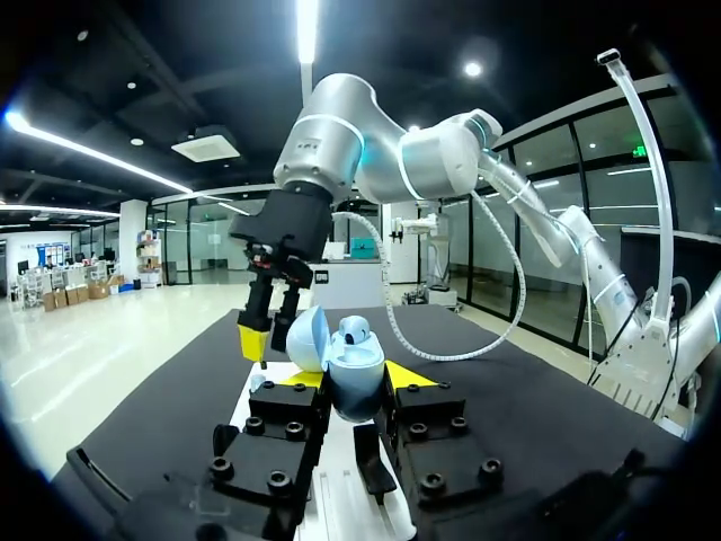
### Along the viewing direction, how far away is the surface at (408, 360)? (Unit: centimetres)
Roughly 38.2 centimetres.

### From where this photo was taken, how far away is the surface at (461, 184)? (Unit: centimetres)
Roughly 27.1 centimetres.

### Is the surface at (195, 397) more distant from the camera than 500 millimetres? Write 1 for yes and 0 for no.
0

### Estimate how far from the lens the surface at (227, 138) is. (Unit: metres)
Roughly 2.241 metres.

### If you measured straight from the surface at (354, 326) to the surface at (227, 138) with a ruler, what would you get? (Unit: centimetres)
Roughly 322.6 centimetres.

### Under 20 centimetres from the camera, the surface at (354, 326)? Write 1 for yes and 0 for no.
1

